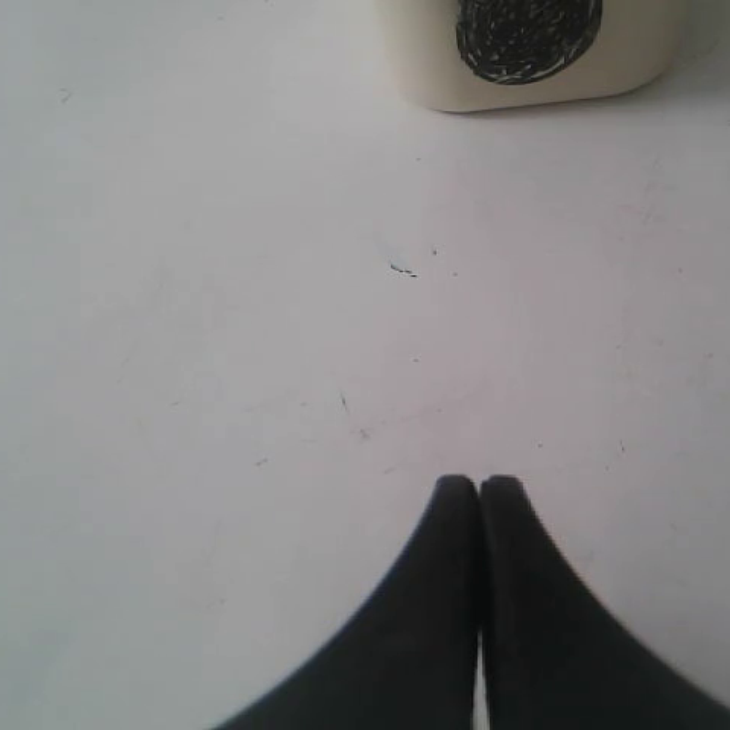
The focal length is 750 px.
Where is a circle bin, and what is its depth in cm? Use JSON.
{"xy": [531, 52], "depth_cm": 33.3}
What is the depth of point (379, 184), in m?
0.34
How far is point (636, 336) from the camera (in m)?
0.27
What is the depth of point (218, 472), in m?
0.25
